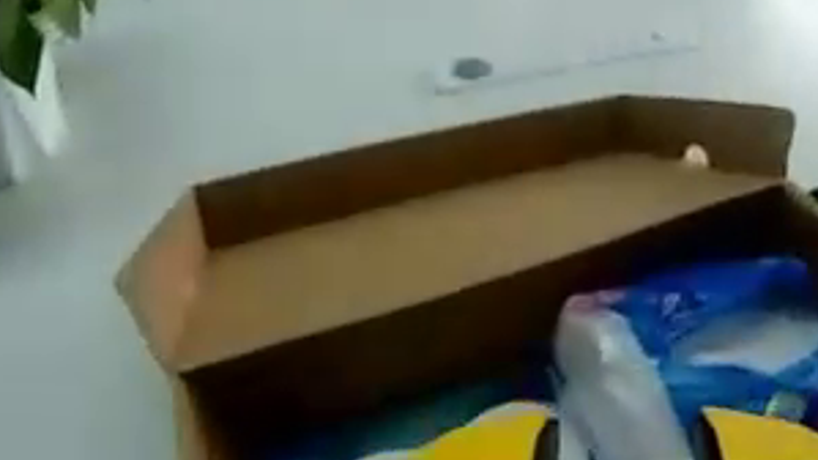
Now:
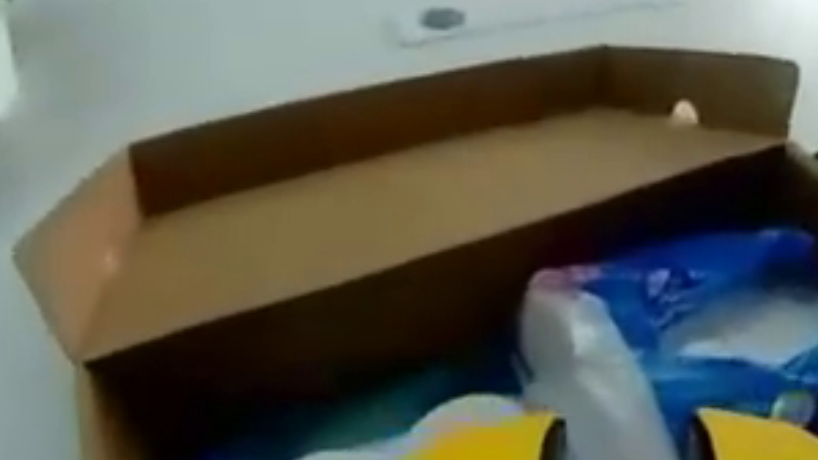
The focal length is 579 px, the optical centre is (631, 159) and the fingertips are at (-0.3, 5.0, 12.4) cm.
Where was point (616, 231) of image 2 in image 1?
[636, 261]
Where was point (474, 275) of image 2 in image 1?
[514, 299]
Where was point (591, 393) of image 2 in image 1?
[615, 396]
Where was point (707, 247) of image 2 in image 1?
[713, 274]
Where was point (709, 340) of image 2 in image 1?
[717, 352]
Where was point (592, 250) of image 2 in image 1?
[616, 277]
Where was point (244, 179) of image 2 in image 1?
[301, 218]
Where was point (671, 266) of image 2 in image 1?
[682, 290]
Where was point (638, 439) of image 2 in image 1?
[655, 434]
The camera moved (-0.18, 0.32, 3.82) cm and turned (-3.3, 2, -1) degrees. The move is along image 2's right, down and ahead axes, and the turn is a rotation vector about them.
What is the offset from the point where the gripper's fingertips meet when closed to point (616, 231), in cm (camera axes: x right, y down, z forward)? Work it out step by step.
Match in image 1: (636, 261)
Lens distortion: small
With the camera's turn undone = (636, 261) rotated by (3.3, -2, 1) degrees = (614, 227)
Parallax in y = 227 − 231 = -4 px, too small to triangulate
Depth ≈ 21.7 cm
Right of the camera = (x − centre x) × depth ÷ focal length = (616 − 631) × 21.7 ÷ 579 = -0.6 cm
Down from the camera = (y − centre y) × depth ÷ focal length = (231 − 159) × 21.7 ÷ 579 = 2.7 cm
From the fingertips = (right, down, depth) − fingertips = (-0.6, 2.7, 21.7) − (-0.3, 5.0, 12.4) = (-0.3, -2.3, 9.3) cm
Between the fingers? no
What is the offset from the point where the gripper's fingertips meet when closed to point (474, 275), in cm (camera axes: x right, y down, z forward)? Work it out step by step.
Match in image 1: (514, 299)
Lens distortion: too large to triangulate
Depth ≈ 18.7 cm
Right of the camera ≈ -5.3 cm
Down from the camera ≈ 3.9 cm
From the fingertips = (right, down, depth) − fingertips = (-5.3, 3.9, 18.7) − (-0.3, 5.0, 12.4) = (-5.0, -1.1, 6.3) cm
Between the fingers? no
